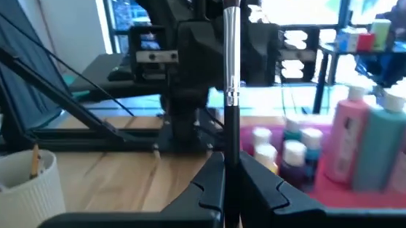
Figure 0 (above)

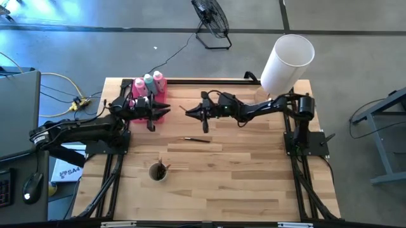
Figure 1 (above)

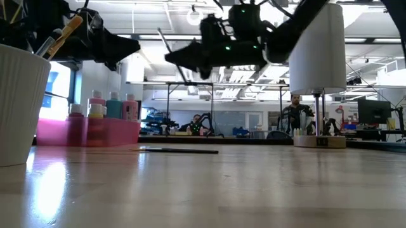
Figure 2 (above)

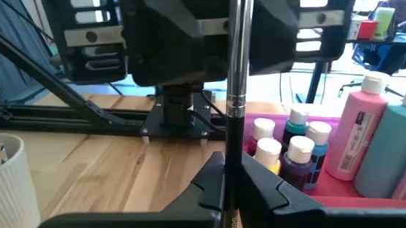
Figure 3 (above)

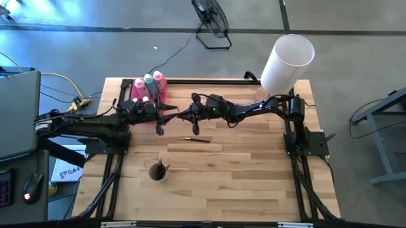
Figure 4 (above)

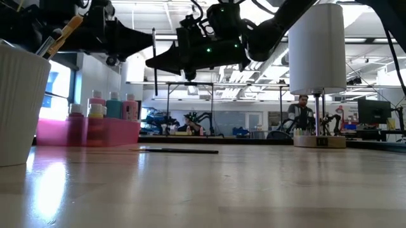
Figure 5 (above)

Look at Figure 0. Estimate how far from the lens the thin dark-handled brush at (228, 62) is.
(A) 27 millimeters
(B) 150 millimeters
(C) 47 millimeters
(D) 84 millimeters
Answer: D
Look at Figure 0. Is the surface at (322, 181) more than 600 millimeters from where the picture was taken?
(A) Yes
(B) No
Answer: B
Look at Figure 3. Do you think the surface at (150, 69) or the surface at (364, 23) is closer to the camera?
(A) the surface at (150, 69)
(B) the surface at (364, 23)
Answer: A
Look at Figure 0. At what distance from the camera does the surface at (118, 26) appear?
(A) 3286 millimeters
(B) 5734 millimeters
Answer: A
